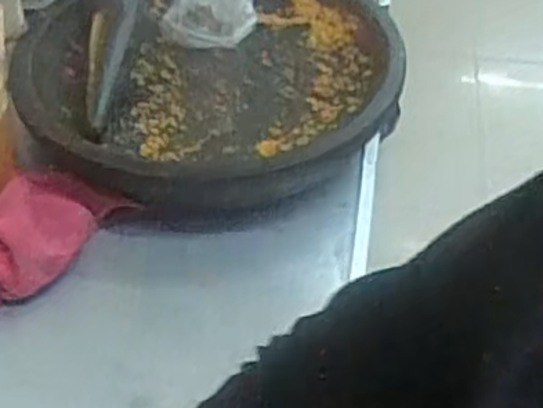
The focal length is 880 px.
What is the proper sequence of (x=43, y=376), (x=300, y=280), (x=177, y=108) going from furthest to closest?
1. (x=177, y=108)
2. (x=300, y=280)
3. (x=43, y=376)

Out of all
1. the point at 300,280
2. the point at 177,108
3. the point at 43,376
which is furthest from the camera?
the point at 177,108

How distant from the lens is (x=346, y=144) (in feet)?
2.59

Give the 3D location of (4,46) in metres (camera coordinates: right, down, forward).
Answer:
(-0.255, -0.151, 0.815)

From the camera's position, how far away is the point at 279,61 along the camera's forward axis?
0.90 m

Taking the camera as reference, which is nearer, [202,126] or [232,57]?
[202,126]

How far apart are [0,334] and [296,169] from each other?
289 mm

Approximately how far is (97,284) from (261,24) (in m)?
0.36

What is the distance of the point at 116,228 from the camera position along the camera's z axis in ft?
2.49

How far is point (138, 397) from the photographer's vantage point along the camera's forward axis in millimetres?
659

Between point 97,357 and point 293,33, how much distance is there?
422 mm

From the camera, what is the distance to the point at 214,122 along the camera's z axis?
0.82 meters

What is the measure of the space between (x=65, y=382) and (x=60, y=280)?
97 millimetres

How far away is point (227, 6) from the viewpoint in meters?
0.93

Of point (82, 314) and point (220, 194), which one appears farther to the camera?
point (220, 194)

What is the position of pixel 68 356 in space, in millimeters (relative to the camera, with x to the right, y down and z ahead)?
(-160, 120, 678)

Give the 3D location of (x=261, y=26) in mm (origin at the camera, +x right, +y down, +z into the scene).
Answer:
(-11, -190, 941)

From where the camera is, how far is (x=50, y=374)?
2.185 feet

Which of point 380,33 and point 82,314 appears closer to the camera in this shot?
point 82,314

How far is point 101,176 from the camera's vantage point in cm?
76.7

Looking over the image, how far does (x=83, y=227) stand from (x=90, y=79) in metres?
0.18

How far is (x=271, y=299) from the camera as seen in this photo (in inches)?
29.14

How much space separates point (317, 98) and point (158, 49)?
0.17 m
